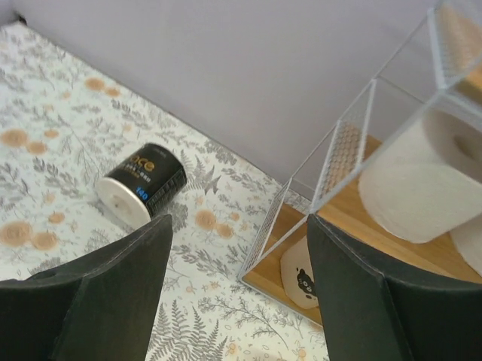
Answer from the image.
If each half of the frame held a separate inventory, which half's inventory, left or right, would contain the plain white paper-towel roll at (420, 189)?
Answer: Right.
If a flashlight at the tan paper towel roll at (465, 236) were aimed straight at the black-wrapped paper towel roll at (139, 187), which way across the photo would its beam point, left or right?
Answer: Left.
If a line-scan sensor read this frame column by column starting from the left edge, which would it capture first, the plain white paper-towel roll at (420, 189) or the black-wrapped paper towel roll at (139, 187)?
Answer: The black-wrapped paper towel roll.
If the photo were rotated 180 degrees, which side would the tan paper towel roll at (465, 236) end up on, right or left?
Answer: Left.
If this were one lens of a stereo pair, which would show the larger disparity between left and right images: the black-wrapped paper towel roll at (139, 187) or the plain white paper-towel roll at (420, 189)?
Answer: The plain white paper-towel roll.
